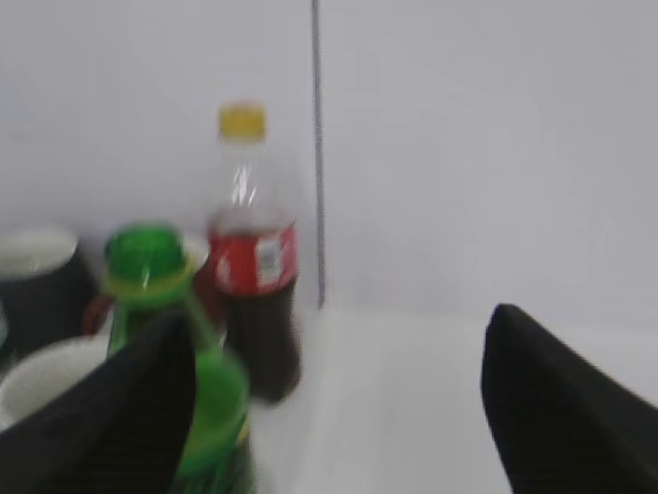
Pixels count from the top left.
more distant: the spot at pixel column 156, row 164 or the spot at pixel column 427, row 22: The spot at pixel column 156, row 164.
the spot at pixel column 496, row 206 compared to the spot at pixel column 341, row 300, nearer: The spot at pixel column 496, row 206.
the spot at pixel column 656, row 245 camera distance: 0.513 m.
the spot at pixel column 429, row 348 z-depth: 0.530 m.
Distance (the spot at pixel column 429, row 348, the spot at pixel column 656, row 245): 0.225 m.
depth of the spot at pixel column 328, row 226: 0.568 m.
